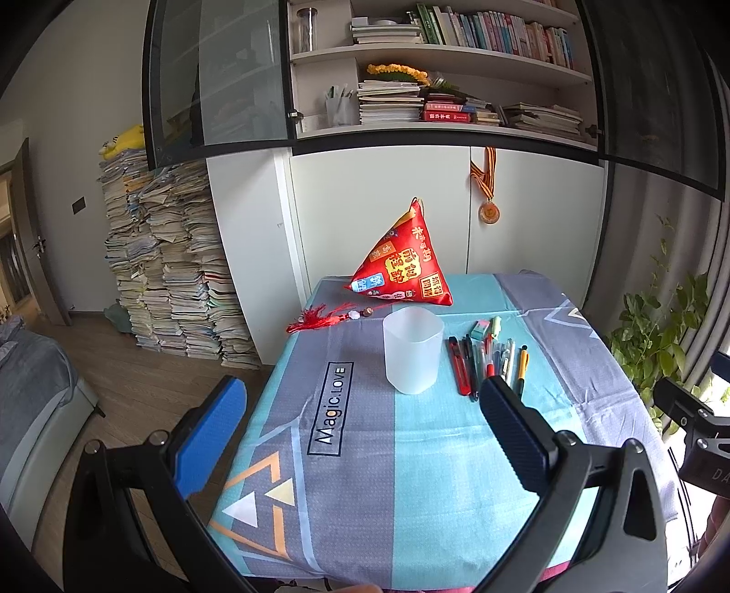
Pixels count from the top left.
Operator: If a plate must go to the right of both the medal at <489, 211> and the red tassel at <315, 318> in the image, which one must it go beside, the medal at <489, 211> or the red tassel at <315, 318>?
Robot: The medal
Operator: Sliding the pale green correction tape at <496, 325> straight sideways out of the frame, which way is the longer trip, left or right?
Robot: Left
